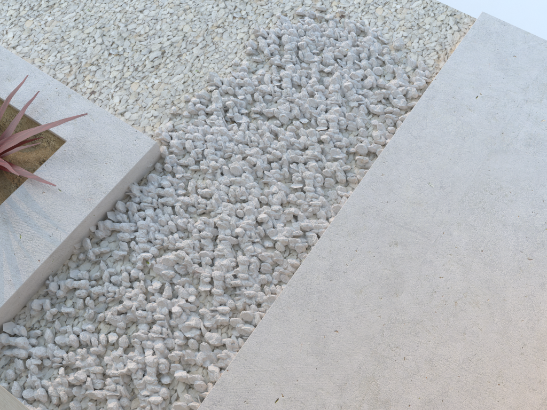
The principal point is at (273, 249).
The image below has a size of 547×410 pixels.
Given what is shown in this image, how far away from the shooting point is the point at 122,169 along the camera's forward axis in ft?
6.64

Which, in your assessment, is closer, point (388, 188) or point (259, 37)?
point (388, 188)

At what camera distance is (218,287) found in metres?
1.90

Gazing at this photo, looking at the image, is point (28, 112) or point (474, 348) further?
point (28, 112)

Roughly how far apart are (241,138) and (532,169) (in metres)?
1.31

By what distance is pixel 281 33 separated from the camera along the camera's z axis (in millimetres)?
2435

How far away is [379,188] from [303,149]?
1.31 ft

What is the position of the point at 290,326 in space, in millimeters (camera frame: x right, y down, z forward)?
(67, 299, 1821)

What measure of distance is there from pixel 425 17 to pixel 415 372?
188 centimetres

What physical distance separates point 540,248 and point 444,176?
491 millimetres

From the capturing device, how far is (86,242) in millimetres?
1969

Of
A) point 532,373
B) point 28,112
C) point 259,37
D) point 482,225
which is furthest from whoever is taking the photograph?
point 259,37

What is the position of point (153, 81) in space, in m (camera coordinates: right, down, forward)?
(-0.60, -0.84, 2.35)

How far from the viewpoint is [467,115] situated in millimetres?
2209

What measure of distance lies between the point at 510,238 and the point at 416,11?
4.53 ft

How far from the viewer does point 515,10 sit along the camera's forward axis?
3.42 metres

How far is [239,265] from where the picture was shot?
1947 mm

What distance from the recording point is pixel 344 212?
6.60 ft

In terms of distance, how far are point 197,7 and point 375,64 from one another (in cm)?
102

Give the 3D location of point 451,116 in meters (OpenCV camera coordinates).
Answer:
(0.83, -0.62, 2.21)

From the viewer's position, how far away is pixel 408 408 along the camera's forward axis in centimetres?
171

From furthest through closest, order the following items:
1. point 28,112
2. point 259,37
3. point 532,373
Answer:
point 259,37, point 28,112, point 532,373

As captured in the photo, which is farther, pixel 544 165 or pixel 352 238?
pixel 544 165
